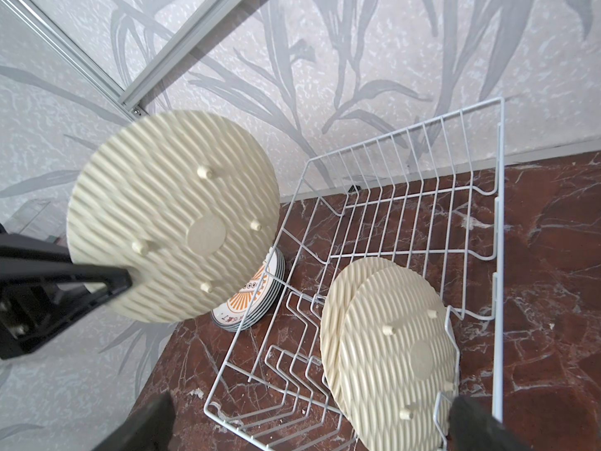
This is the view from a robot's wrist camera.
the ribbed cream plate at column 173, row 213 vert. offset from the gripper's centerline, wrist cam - up 0.015m
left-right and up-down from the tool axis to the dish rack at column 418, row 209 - right 0.187m; down 0.074m
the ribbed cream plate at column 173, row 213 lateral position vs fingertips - left 0.104m
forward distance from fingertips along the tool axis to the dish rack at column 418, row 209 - 0.400m
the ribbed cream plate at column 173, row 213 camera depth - 0.211m
